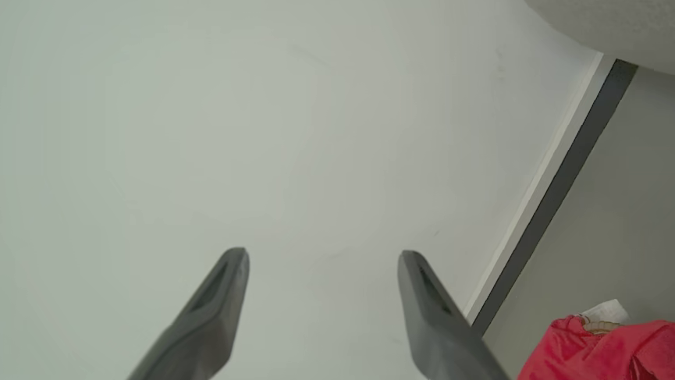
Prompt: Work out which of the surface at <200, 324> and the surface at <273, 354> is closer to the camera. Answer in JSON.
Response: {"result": "surface at <200, 324>"}

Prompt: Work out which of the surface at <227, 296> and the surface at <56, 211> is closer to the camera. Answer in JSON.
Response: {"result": "surface at <227, 296>"}

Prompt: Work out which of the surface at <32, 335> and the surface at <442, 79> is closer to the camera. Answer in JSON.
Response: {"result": "surface at <442, 79>"}

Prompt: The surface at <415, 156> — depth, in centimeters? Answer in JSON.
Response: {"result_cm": 62.0}

